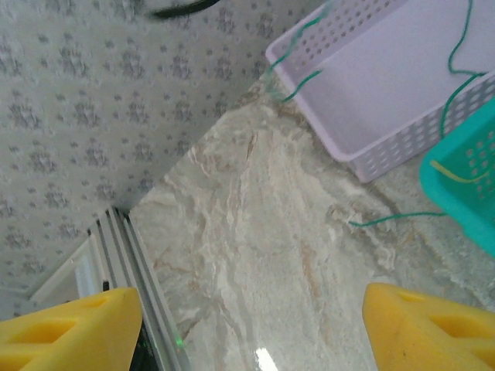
In the left-right direction, how far is the teal basket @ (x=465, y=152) from the fingers?
Answer:
178 mm right
What's the forward offset of the teal basket from the fingertips along the tool axis?
Answer:
around 165 mm
